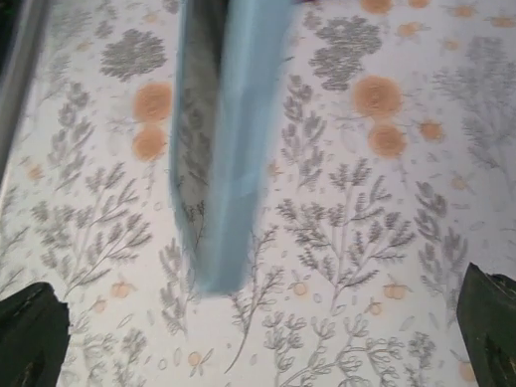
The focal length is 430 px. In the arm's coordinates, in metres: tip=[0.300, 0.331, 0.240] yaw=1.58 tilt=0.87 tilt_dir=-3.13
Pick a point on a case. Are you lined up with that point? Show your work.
Case: pixel (248, 98)
Going straight down, the gripper lands at: (276, 333)
Error right in the picture ~ -0.004 m
Error up in the picture ~ 0.038 m
Picture right, in the arm's axes = (cos(yaw), sin(yaw)) = (cos(1.58), sin(1.58)) = (-0.009, 1.000)
Picture up, in the arm's axes = (-sin(yaw), cos(yaw)) = (-1.000, -0.009)
Move = error right * picture right + error up * picture up = -0.004 * (-0.009, 1.000) + 0.038 * (-1.000, -0.009) = (-0.038, -0.004) m
Goal = tip + move = (0.300, 0.331) + (-0.038, -0.004) = (0.262, 0.327) m
Length of the move = sqrt((-0.038)**2 + (-0.004)**2) = 0.038 m
Lined up (within 0.02 m)? 0.038 >= 0.02, so no
